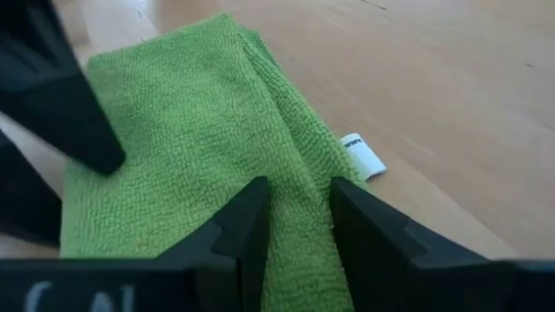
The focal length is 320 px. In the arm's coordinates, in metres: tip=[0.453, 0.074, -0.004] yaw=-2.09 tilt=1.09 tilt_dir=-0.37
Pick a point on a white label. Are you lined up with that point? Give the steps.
White label: pixel (364, 156)
Where the gripper would land, going straight down: (304, 190)
Error right in the image ≈ 0.022 m
Error up in the image ≈ 0.015 m
Image right, in the arm's axes = (cos(yaw), sin(yaw)) = (cos(-2.09), sin(-2.09)) = (-0.496, -0.868)
Image up, in the arm's axes = (-sin(yaw), cos(yaw)) = (0.868, -0.496)
Move = error right · image right + error up · image up = 0.022 · (-0.496, -0.868) + 0.015 · (0.868, -0.496) = (0.002, -0.027) m
Goal = tip + move = (0.453, 0.074) + (0.002, -0.027) = (0.455, 0.047) m
Distance to move = √(0.002² + (-0.027)²) = 0.027 m
Lined up (within 0.02 m)? 0.027 ≥ 0.02, so no
